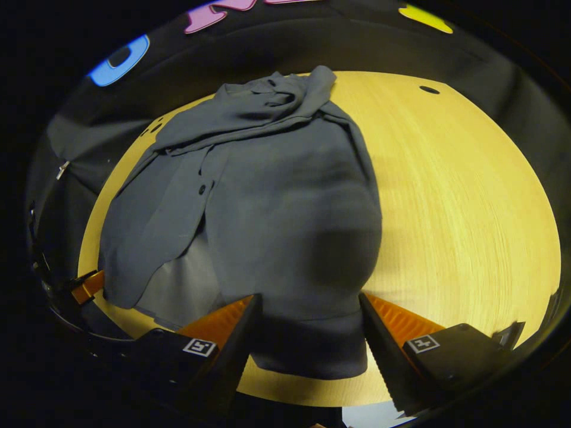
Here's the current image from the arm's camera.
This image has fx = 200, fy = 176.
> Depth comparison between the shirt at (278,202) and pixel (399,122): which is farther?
pixel (399,122)
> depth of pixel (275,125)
243 mm
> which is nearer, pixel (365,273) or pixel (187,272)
pixel (365,273)
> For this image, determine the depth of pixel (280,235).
167 mm
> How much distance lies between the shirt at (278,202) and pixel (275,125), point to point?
141 mm
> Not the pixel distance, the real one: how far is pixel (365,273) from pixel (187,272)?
171 mm
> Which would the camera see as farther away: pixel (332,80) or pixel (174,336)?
pixel (332,80)
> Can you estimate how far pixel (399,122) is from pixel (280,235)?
257 mm
